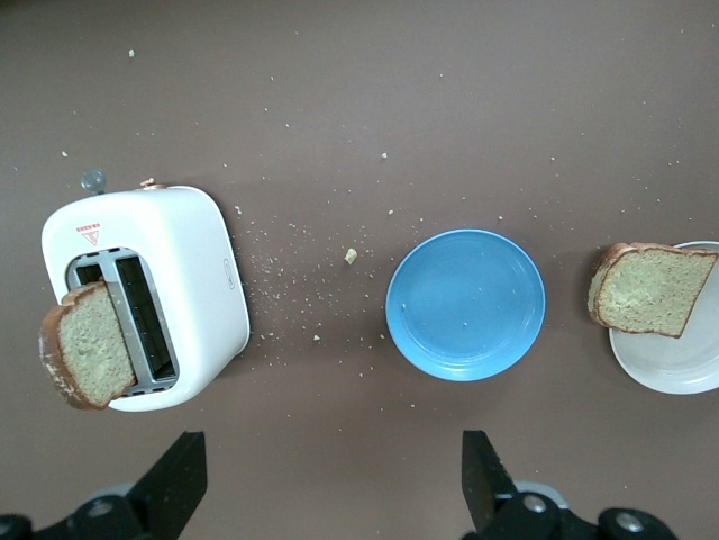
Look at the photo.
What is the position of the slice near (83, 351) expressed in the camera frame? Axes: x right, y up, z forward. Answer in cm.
(-24.7, -6.7, 38.1)
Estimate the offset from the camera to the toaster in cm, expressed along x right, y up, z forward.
(-19.5, 3.2, 40.7)
